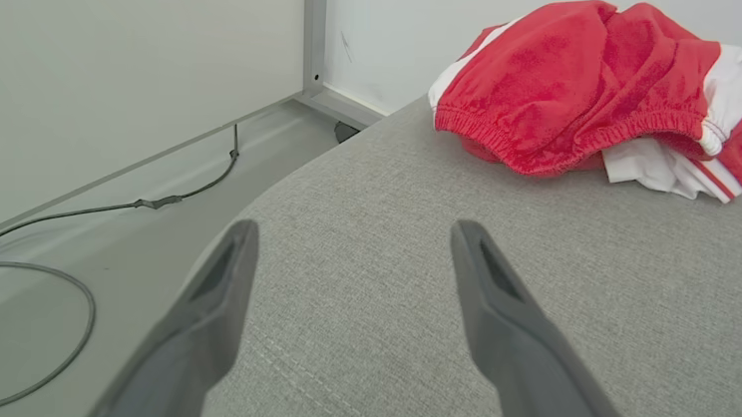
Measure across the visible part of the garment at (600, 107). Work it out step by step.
Actual span: about 11.3 cm
Endpoints: (592, 167), (614, 7)
Span in the image = sqrt((614 - 592)^2 + (167 - 7)^2) = 162 px
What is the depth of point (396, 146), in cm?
37.3
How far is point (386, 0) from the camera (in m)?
0.81
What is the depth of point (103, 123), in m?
0.63
